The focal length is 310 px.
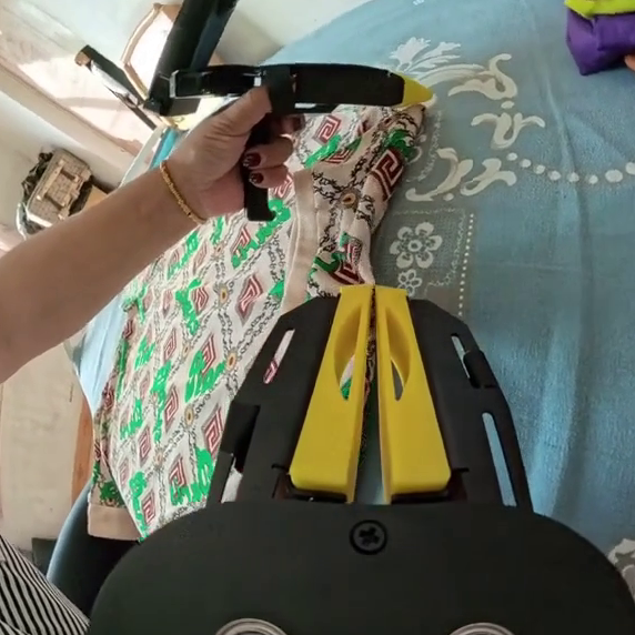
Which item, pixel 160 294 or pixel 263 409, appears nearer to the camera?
pixel 263 409

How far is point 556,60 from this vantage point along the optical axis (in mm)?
152

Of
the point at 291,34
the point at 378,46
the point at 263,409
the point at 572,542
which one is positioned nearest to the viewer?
the point at 572,542

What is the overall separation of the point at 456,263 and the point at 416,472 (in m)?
0.143

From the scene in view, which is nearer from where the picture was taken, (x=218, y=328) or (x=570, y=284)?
(x=570, y=284)

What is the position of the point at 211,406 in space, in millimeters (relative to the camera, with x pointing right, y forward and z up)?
(-104, 291, -86)

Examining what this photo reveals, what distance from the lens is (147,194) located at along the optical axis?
0.210m

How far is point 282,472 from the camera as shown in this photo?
0.064m

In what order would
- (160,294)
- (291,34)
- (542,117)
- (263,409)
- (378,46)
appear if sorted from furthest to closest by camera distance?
(291,34) → (160,294) → (378,46) → (542,117) → (263,409)

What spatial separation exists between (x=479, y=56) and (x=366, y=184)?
7.61 inches

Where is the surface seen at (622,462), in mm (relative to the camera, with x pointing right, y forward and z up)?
(128, 84, -67)

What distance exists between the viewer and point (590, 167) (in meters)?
0.125

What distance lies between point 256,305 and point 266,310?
1.8 centimetres

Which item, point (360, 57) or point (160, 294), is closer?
point (360, 57)

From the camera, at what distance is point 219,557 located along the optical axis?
1.75 inches

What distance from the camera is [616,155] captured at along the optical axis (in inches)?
4.45

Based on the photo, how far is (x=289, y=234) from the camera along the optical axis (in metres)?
0.295

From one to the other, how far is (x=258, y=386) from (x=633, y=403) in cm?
15.4

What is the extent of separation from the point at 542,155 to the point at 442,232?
0.287 feet

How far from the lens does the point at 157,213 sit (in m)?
0.218

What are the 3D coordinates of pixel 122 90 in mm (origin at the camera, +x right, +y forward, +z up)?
(-816, 910, 863)

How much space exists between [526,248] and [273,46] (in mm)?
853

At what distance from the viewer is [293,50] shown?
0.548 m
